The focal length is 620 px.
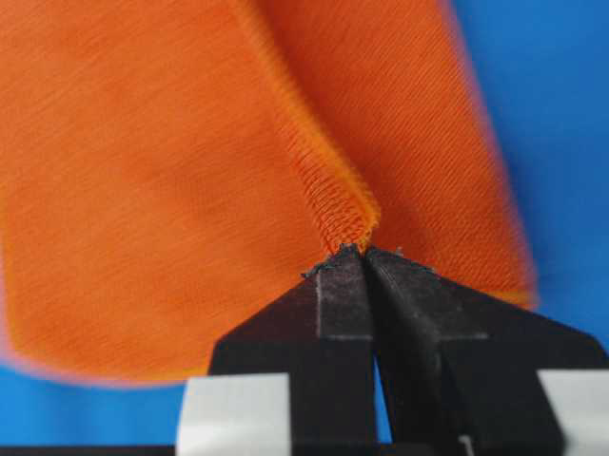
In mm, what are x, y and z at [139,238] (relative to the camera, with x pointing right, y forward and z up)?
(-57, 218, -1)

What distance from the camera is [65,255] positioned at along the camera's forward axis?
0.722ft

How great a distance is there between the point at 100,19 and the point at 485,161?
0.484 feet

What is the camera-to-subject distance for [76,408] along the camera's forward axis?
8.91 inches

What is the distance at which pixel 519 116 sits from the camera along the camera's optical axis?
231mm

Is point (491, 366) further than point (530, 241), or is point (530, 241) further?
point (530, 241)

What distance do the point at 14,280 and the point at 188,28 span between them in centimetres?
11.1

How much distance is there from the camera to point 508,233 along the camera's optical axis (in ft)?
0.671

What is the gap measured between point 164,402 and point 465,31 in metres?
0.180

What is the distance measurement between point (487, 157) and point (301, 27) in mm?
80

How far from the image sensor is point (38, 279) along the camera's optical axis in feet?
0.723

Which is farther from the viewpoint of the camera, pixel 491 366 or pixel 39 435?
pixel 39 435

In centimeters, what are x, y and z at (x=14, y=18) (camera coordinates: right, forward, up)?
(-10.6, 22.8, 8.1)

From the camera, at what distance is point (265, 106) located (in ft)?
0.723

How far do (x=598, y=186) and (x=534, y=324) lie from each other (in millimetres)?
152

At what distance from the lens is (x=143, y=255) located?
0.217m

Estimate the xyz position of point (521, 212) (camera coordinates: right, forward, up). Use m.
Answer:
(0.080, 0.223, 0.009)

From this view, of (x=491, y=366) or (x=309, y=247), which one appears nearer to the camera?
(x=491, y=366)

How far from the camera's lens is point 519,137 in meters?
0.229

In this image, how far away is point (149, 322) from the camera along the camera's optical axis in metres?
0.215

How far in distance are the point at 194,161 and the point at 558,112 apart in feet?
0.443
